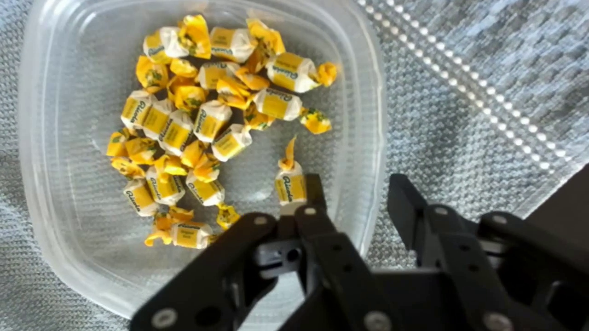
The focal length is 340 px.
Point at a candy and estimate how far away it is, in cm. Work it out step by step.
Position in the image: (206, 119)
Endpoints: (200, 140), (220, 103)
Span in the image = sqrt((220 - 200)^2 + (140 - 103)^2) = 42 px
Physical span: about 2.3 cm
Depth = focal length * physical span / span in the image = 340 * 2.3 / 42 = 18.6 cm
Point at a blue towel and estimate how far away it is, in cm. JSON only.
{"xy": [428, 151], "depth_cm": 18.0}
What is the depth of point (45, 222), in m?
0.173
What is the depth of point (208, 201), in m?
0.193
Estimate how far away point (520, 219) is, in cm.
12.1
